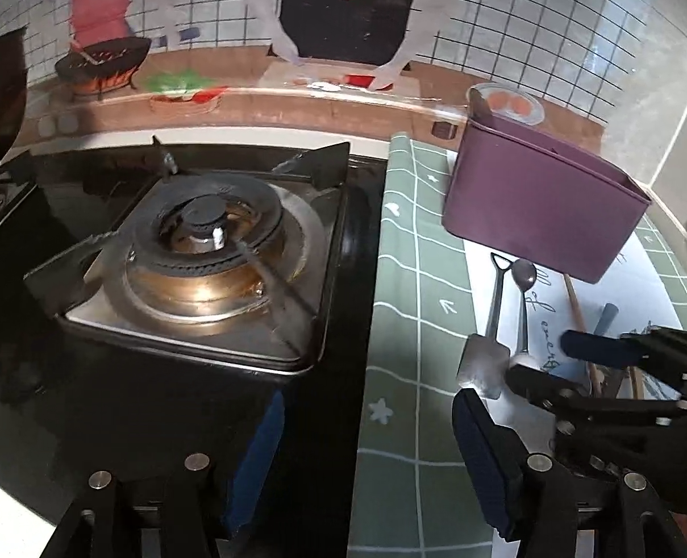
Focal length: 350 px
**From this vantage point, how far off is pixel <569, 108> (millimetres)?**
376 mm

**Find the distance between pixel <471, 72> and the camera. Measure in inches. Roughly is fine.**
15 in

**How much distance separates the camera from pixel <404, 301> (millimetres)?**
233 mm

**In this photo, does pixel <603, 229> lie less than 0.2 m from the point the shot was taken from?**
No

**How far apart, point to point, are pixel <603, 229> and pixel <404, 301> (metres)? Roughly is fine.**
0.21 m

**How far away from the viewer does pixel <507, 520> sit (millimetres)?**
53 mm

